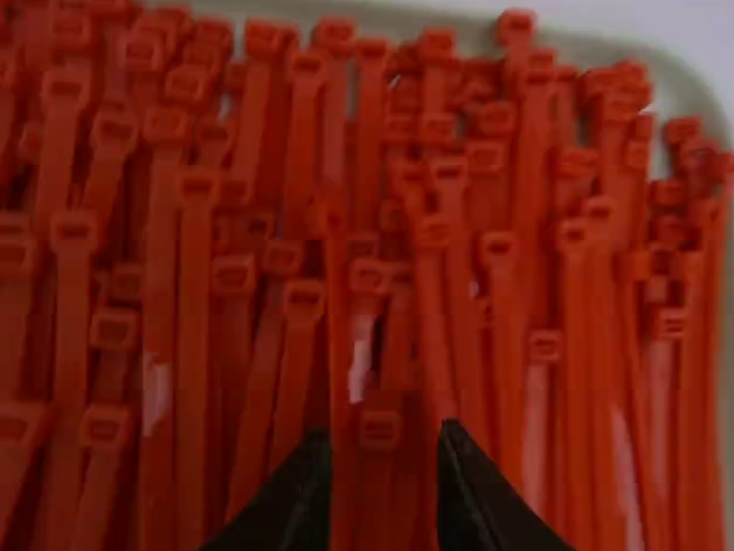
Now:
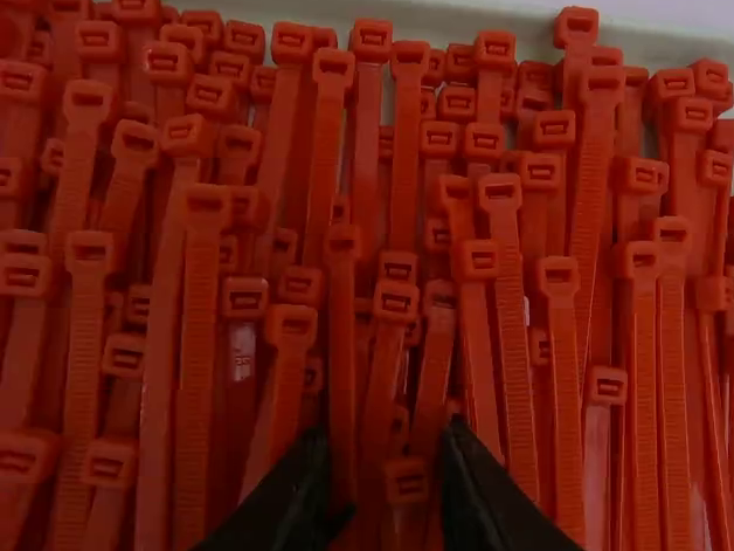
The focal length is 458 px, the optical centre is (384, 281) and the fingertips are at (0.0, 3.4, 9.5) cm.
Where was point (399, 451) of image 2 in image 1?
[370, 403]
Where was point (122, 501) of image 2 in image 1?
[118, 460]
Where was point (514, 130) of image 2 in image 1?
[463, 119]
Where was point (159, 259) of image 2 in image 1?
[148, 239]
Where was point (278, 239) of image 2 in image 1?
[255, 220]
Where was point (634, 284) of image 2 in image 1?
[566, 257]
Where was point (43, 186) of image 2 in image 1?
[20, 170]
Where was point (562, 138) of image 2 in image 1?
[504, 127]
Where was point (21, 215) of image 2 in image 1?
[1, 198]
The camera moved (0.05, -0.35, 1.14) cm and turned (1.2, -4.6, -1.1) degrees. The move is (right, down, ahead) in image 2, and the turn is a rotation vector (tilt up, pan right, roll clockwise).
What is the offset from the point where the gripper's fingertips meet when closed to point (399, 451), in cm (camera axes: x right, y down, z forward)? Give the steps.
In image 1: (370, 403)
Lens distortion: small
With the camera's turn undone = (370, 403) rotated by (-1.2, 4.6, 1.1) degrees = (404, 413)
Shift in y = 413 − 451 = -38 px
Pixels from centre = 413 − 281 = 132 px
Depth = (focal length × move down − pixels from centre × move ahead) ÷ shift = (458 × (-0.35) − 132 × 1.14) ÷ (-38) = (-160.3 − 150.48) ÷ (-38) = -310.78 ÷ (-38) = 8.2 cm
Right of the camera = (x − centre x) × depth ÷ focal length = (399 − 384) × 8.2 ÷ 458 = 0.3 cm
Down from the camera = (y − centre y) × depth ÷ focal length = (451 − 281) × 8.2 ÷ 458 = 3.0 cm
Offset = (right, down, depth) − fingertips = (0.3, 3.0, 8.2) − (0.0, 3.4, 9.5) = (0.3, -0.4, -1.3) cm
Between the fingers? yes
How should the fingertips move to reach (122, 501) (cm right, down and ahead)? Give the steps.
In image 1: (118, 460)
Lens distortion: small
With the camera's turn undone = (118, 460) rotated by (-1.2, 4.6, 1.1) degrees = (160, 459)
Shift in y = 459 − 501 = -42 px
Pixels from centre = 459 − 281 = 178 px
Depth = (focal length × move down − pixels from centre × move ahead) ÷ shift = (458 × (-0.35) − 178 × 1.14) ÷ (-42) = (-160.3 − 202.92) ÷ (-42) = -363.22 ÷ (-42) = 8.6 cm
Right of the camera = (x − centre x) × depth ÷ focal length = (122 − 384) × 8.6 ÷ 458 = -4.9 cm
Down from the camera = (y − centre y) × depth ÷ focal length = (501 − 281) × 8.6 ÷ 458 = 4.1 cm
Offset = (right, down, depth) − fingertips = (-4.9, 4.1, 8.6) − (0.0, 3.4, 9.5) = (-4.9, 0.7, -0.9) cm
Between the fingers? no
